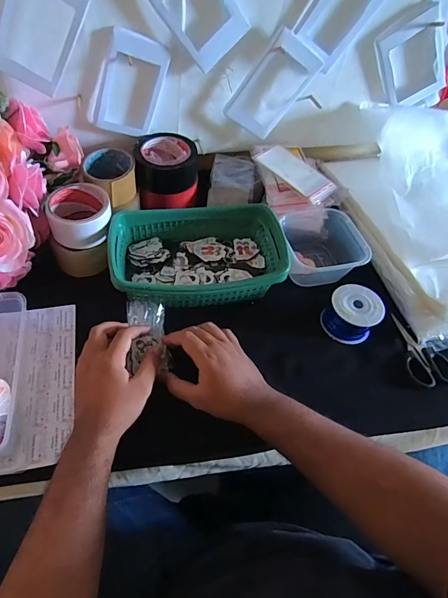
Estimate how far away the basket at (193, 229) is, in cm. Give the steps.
Endpoints: (108, 261), (289, 252)
Actual span: about 26.6 cm
Span in the image = sqrt((289 - 108)^2 + (261 - 252)^2) = 181 px
Focal length: about 370 px
Distance from the camera = focal length * actual span / span in the image = 370 * 26.6 / 181 = 54.4 cm
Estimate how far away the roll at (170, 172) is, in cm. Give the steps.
Endpoints: (134, 158), (198, 158)
Actual span: about 10.8 cm
Span in the image = 198 - 134 = 64 px
Distance from the camera = focal length * actual span / span in the image = 370 * 10.8 / 64 = 62.4 cm
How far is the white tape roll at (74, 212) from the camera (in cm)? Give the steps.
Endpoints: (44, 212), (112, 212)
Actual span: about 9.9 cm
Span in the image = 112 - 44 = 68 px
Distance from the camera = focal length * actual span / span in the image = 370 * 9.9 / 68 = 53.9 cm
